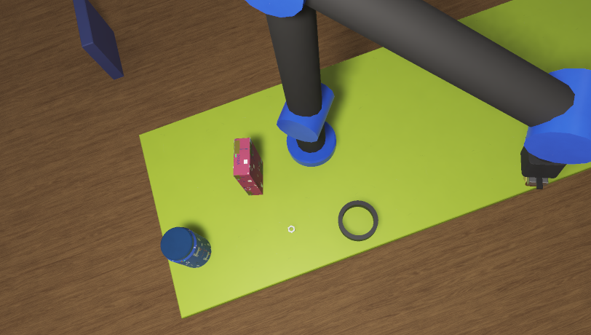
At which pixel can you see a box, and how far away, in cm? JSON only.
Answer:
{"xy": [247, 166], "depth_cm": 95.0}

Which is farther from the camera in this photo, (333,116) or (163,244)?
(333,116)

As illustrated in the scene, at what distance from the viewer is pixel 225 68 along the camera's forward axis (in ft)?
6.88

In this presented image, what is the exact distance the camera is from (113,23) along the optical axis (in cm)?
226.5

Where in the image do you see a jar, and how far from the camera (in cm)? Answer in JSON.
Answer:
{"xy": [185, 247], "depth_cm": 93.1}

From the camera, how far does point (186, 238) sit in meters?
0.94

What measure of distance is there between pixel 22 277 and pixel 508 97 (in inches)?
80.01

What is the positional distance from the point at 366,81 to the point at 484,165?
0.38 meters

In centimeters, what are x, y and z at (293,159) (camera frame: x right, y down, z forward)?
(-0.5, -2.2, 111.4)

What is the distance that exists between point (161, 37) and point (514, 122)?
5.804 ft

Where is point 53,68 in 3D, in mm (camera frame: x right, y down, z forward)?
(-1256, -516, 2210)

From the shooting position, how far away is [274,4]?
54.4 centimetres

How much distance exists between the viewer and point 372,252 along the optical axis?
1.73m

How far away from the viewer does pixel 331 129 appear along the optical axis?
43.34 inches

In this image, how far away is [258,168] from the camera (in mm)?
1059

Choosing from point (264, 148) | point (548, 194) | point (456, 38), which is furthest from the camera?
point (548, 194)

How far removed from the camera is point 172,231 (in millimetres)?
947

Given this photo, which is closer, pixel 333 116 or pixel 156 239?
pixel 333 116

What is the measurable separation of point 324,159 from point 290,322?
873mm
